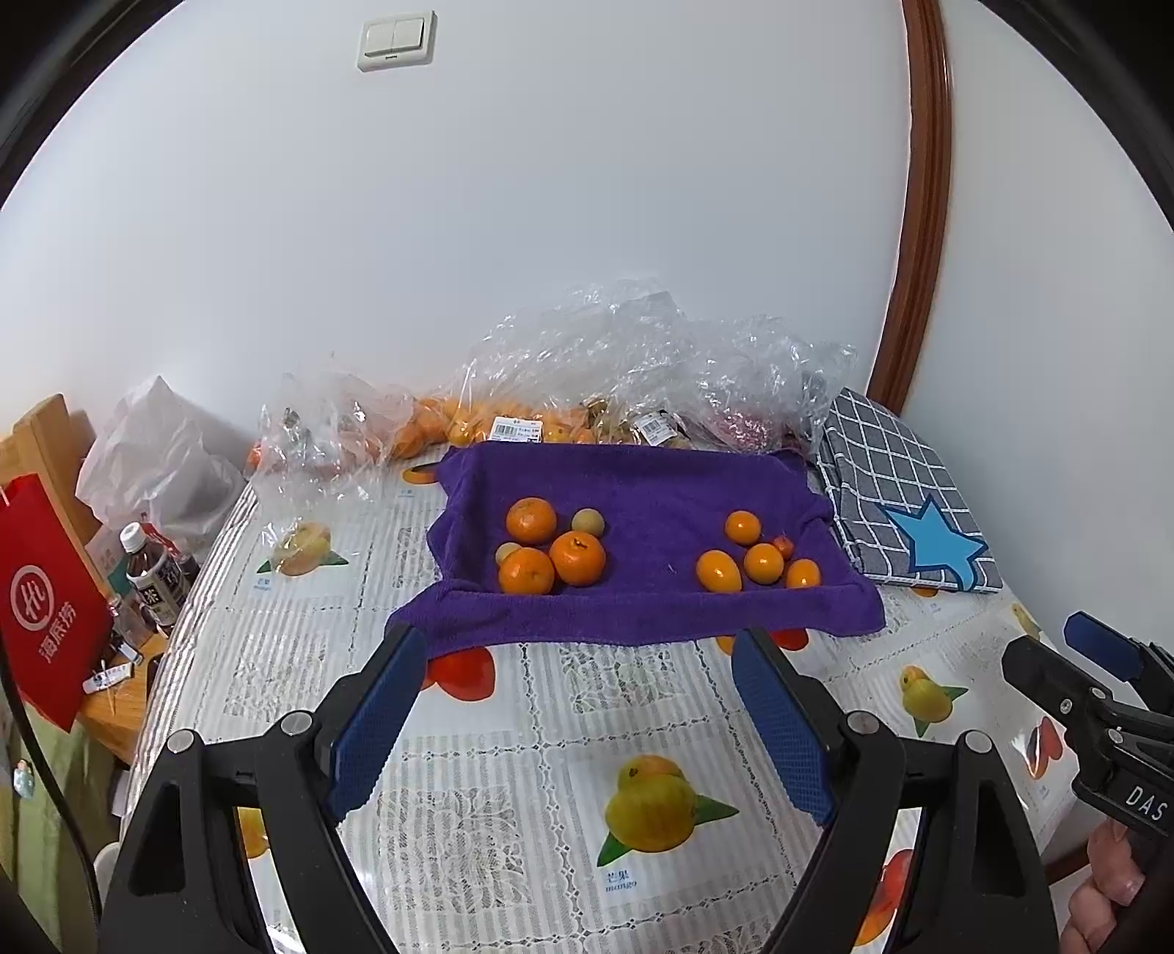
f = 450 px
Question: If I put my fingers on the right side of the smooth orange fruit at column 577, row 555, from the camera's view, are they between the smooth orange fruit at column 577, row 555 and the blue star?
Answer: yes

Question: If you could just squeeze the smooth orange fruit at column 577, row 555 through an opening, would the purple towel at column 662, row 501 make it through that same opening?
Answer: no

Question: If someone assumed the purple towel at column 662, row 501 was exactly as large as the smooth orange fruit at column 577, row 555, would they underestimate or overestimate the size of the purple towel at column 662, row 501?
Answer: underestimate

Question: Which direction, left or right, is a sideways-moving arm going if it passes over the smooth orange fruit at column 577, row 555 before the blue star?
Answer: right

